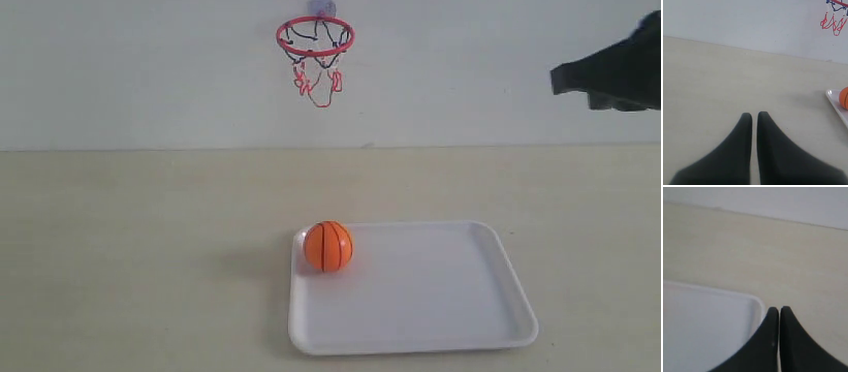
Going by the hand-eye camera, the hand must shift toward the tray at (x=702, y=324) down.
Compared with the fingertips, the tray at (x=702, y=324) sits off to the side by 5.2 inches to the left.
